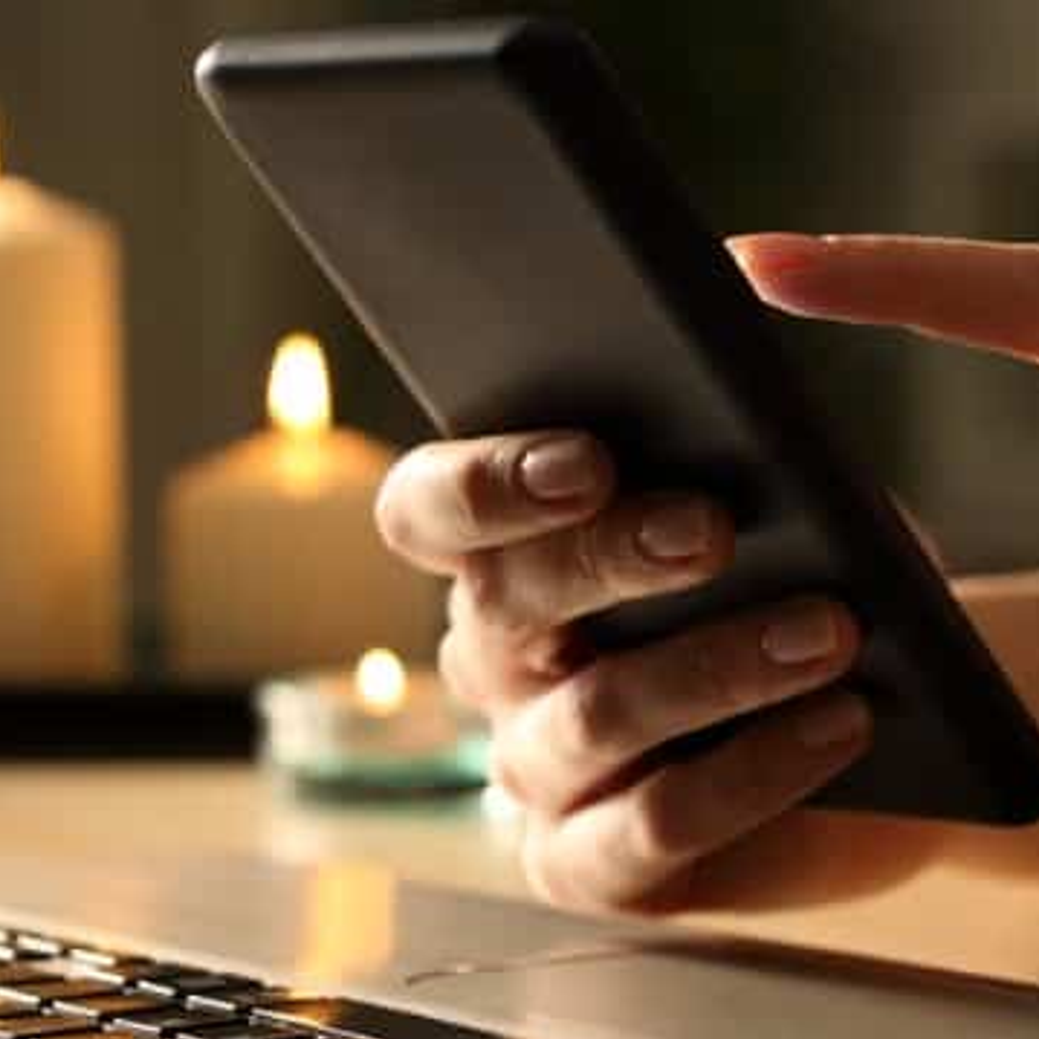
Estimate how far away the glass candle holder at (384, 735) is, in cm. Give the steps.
Edge pixels: (258, 730), (483, 730)
Real size ≈ 5.0 cm
Apparent size = 483 − 258 = 225 px
Focal length ≈ 5720 px
Distance from the camera = focal length × real size ÷ apparent size = 5720 × 5.0 ÷ 225 = 127.1 cm
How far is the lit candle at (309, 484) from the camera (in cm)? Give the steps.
Edge pixels: (298, 332), (298, 671)
Real size ≈ 8.4 cm
Apparent size = 671 − 332 = 339 px
Distance from the camera = focal length × real size ÷ apparent size = 5720 × 8.4 ÷ 339 = 141.7 cm
